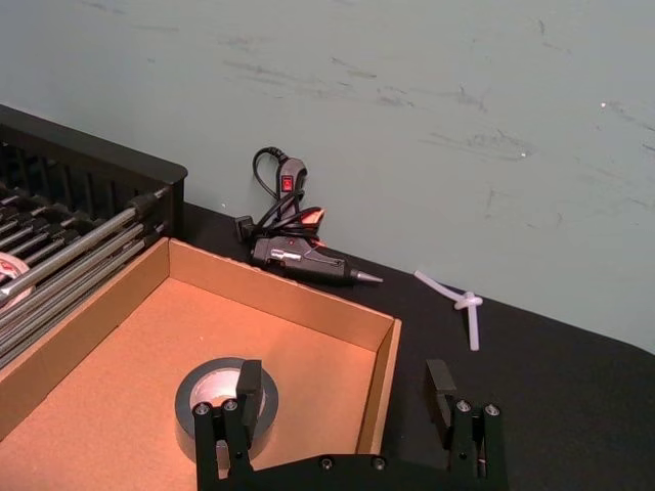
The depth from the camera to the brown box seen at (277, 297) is 13 inches.
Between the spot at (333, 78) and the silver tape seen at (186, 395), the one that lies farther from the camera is the spot at (333, 78).
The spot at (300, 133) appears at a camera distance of 15 inches.
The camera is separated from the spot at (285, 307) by 13 inches.
